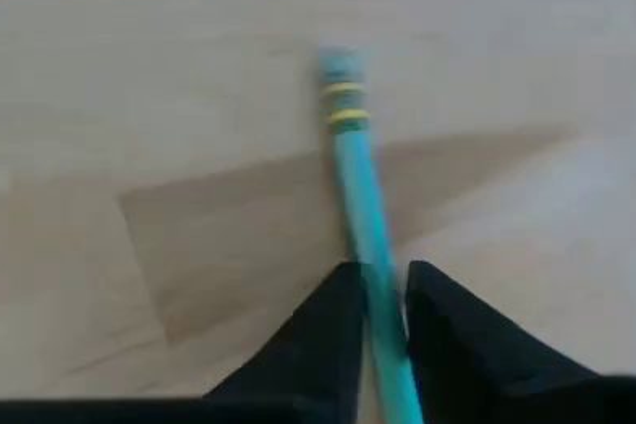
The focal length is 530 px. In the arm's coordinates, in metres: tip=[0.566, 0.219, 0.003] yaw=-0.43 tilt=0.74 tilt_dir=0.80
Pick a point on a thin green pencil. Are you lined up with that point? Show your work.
Thin green pencil: at (355, 162)
Spot straight below the gripper: (377, 283)
Error right in the picture ≈ -0.012 m
Error up in the picture ≈ 0.017 m
Picture right, in the arm's axes = (cos(yaw), sin(yaw)) = (cos(-0.43), sin(-0.43)) = (0.909, -0.417)
Picture up, in the arm's axes = (-sin(yaw), cos(yaw)) = (0.417, 0.909)
Move = error right · picture right + error up · picture up = -0.012 · (0.909, -0.417) + 0.017 · (0.417, 0.909) = (-0.004, 0.020) m
Target = tip + move = (0.566, 0.219) + (-0.004, 0.020) = (0.562, 0.239) m
Distance to move = √((-0.004)² + 0.020²) = 0.02040 m
Lined up (within 0.02 m)? 0.02040 ≥ 0.02, so no
